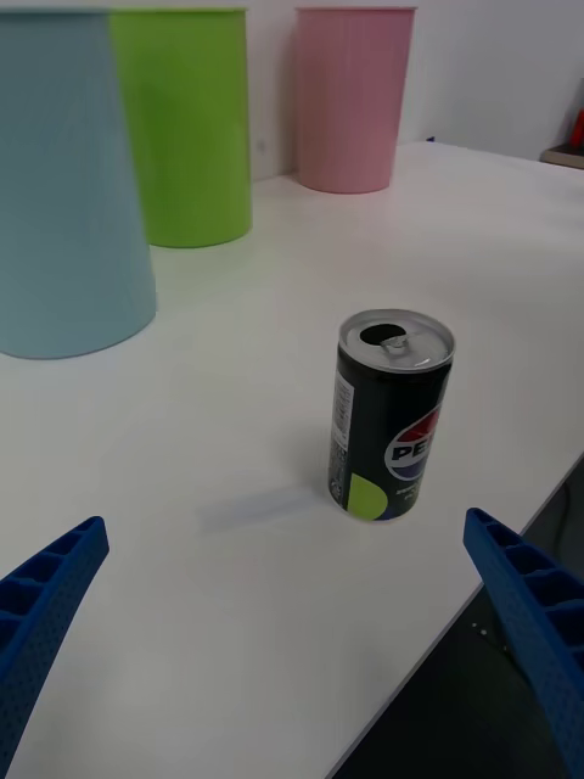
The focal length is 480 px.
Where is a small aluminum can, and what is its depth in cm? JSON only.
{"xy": [389, 416], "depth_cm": 21.4}
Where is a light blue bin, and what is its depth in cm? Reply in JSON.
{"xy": [62, 184], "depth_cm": 31.3}
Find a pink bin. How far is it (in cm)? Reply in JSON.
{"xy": [353, 96], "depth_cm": 63.9}
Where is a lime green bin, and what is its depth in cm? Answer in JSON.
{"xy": [185, 123], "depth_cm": 47.7}
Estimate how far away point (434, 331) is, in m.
0.225
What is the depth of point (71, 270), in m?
0.345
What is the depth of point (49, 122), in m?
0.290
